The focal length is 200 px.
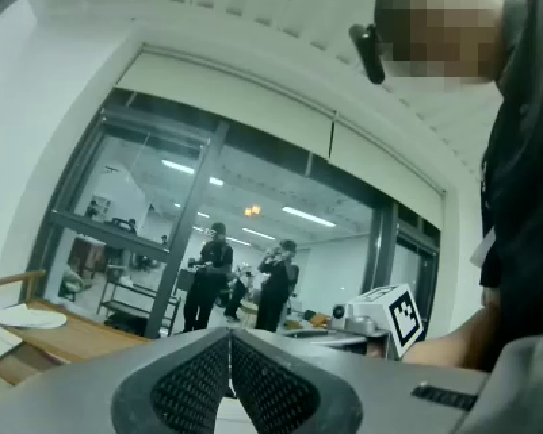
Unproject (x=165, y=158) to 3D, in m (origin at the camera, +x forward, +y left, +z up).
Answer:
(1.374, 0.775, 0.458)

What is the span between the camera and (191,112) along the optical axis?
1332 millimetres

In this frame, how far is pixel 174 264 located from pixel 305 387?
3.889 ft

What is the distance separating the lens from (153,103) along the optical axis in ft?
4.119

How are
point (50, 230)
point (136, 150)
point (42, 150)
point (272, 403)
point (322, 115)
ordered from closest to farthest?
point (272, 403), point (42, 150), point (50, 230), point (136, 150), point (322, 115)

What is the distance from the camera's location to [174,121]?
1259 millimetres

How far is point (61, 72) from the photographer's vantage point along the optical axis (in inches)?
30.28

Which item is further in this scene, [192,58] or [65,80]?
[192,58]

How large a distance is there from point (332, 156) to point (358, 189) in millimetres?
531

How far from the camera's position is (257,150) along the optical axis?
173.8cm

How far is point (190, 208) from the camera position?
1.178m

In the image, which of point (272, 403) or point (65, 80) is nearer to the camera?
point (272, 403)

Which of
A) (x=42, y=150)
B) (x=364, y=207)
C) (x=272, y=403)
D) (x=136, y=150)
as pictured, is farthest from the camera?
(x=364, y=207)

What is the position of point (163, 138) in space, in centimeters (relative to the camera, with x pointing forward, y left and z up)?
(123.2, 72.0, 56.2)

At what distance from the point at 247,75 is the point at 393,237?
1.849 m

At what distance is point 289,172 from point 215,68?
1088mm

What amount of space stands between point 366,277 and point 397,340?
6.021 ft

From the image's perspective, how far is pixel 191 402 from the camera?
59 millimetres

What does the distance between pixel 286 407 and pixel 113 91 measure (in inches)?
74.19

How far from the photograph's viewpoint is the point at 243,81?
4.913ft

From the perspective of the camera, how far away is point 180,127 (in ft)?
4.157

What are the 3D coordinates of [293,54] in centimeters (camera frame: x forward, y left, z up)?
(142.1, -22.4, 127.4)

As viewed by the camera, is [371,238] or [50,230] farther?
[371,238]
